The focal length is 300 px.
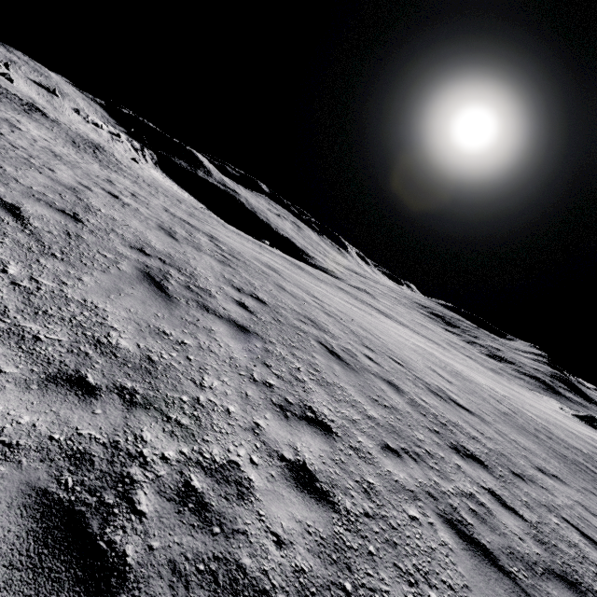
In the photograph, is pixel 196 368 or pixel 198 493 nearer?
pixel 198 493

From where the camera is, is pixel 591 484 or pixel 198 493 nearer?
pixel 198 493

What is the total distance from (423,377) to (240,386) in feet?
26.7

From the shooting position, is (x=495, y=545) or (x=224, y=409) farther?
(x=495, y=545)

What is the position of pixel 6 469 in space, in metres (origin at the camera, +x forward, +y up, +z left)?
(1.78, -1.02, 1.75)

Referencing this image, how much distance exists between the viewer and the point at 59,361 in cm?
267

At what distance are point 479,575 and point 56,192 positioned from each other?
30.5 ft

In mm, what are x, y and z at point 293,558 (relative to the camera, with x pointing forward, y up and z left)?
(2258, -1965, 39)

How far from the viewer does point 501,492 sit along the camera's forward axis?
207 inches

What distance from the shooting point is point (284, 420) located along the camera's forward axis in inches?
146

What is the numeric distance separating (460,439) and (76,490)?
702cm

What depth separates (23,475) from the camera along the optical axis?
5.92 feet

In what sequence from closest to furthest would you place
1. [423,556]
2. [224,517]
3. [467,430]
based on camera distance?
[224,517] < [423,556] < [467,430]

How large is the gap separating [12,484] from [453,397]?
10.7 m

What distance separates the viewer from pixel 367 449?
415 cm

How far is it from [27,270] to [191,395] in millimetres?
2524

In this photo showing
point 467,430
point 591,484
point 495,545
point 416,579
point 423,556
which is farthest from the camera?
point 591,484

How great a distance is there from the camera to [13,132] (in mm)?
9422

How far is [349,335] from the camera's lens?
31.8 ft

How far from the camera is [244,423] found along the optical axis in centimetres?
328

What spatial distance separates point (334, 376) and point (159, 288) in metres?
3.58

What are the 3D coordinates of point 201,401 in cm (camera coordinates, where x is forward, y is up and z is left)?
(322, -111, 104)

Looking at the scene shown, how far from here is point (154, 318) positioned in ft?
13.6
